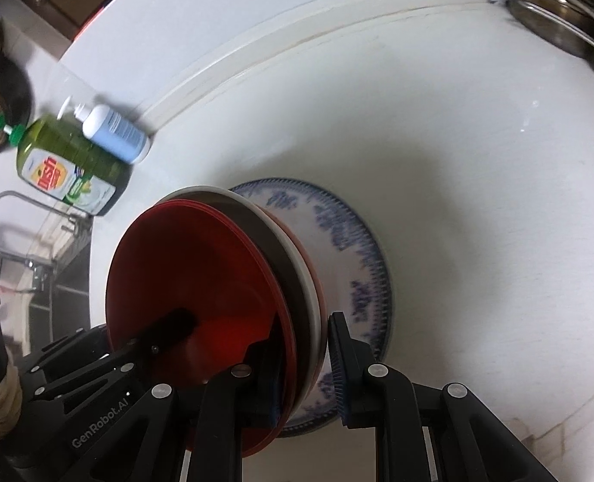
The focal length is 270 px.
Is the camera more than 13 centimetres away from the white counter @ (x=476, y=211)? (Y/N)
Y

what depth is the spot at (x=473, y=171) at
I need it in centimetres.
19.3 centimetres

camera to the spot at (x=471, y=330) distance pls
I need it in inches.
6.3 inches

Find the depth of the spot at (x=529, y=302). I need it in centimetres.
14.6 centimetres

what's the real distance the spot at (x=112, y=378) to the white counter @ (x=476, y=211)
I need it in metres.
0.259 metres

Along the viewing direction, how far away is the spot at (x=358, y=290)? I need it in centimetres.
17.8 centimetres

